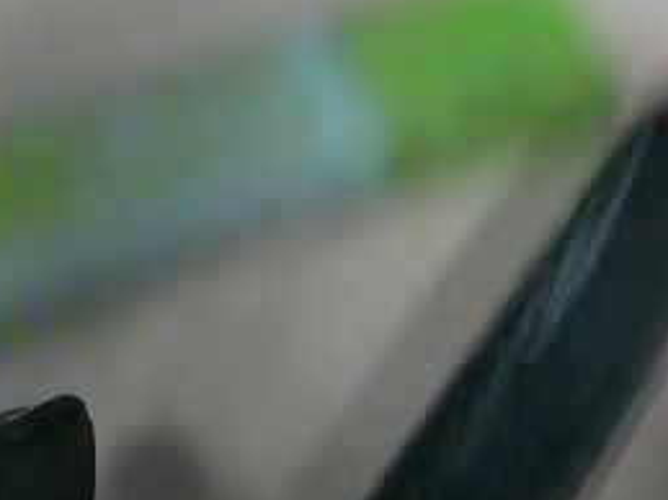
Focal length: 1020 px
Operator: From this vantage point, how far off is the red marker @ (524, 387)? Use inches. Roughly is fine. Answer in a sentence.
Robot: The red marker @ (524, 387) sits 4 inches from the camera.
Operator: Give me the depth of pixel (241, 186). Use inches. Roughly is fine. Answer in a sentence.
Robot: Along the camera's viewing axis, pixel (241, 186) is 5 inches out.
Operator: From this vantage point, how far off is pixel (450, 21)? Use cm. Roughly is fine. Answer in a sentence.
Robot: Pixel (450, 21) sits 15 centimeters from the camera.
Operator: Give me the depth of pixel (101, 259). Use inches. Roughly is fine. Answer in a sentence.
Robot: The range from the camera to pixel (101, 259) is 5 inches.
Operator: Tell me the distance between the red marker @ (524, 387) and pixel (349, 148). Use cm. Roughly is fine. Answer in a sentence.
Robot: A string stretched from the red marker @ (524, 387) to pixel (349, 148) would measure 4 centimeters.
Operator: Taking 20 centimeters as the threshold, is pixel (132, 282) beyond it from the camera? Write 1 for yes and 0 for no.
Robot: 0
